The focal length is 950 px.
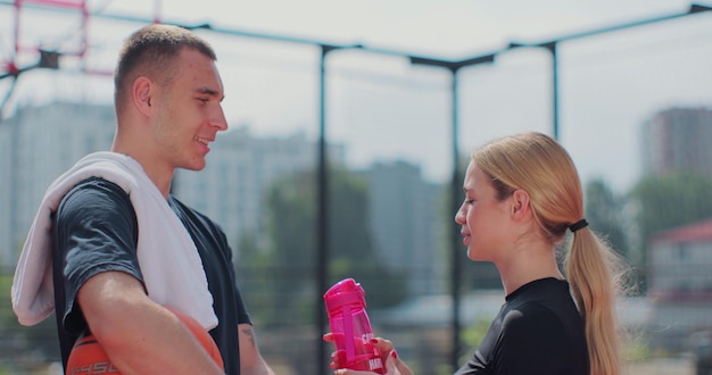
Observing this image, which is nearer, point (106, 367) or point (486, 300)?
point (106, 367)

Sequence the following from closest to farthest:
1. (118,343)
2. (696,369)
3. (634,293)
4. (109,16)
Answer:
(118,343) → (634,293) → (109,16) → (696,369)

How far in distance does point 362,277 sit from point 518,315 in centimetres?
789

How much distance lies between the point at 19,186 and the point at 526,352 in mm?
3840

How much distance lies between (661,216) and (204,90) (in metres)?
4.77

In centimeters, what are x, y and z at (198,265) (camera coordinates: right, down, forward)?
(-37, 18, 226)

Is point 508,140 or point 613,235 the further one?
point 613,235

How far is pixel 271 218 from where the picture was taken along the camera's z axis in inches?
443

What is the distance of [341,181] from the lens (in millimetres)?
12203

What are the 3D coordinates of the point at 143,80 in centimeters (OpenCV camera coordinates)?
(-53, -27, 237)

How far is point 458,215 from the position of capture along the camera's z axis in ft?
8.38

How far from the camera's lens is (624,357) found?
8.08 ft

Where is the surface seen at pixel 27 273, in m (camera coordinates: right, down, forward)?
(-0.76, 0.20, 2.21)

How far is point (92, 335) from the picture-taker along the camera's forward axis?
2000 mm

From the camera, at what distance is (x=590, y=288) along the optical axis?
7.95 feet

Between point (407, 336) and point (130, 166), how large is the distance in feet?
19.2

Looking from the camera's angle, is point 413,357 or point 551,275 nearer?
point 551,275

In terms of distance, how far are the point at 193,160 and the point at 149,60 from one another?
274mm

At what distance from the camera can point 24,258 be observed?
222 centimetres

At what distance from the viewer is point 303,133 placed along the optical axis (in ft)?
24.9

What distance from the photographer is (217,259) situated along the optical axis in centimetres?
252

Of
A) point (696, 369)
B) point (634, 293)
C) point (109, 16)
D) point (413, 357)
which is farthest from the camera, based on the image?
point (413, 357)

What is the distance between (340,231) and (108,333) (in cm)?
1313
